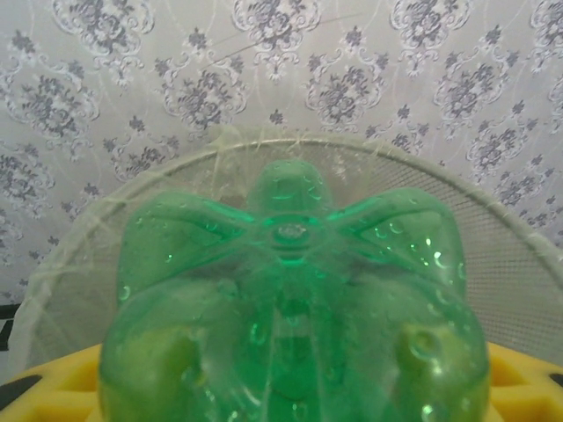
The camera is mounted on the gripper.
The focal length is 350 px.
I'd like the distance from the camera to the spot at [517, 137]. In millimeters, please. 351 millimeters from the camera.
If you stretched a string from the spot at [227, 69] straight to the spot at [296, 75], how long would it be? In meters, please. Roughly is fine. ~0.05 meters
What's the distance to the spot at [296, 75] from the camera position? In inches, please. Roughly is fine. Around 11 inches.
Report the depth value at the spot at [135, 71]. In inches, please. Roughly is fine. Somewhere near 10 inches.
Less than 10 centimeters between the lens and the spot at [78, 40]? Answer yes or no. No.
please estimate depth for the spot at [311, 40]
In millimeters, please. Close to 257 millimeters.
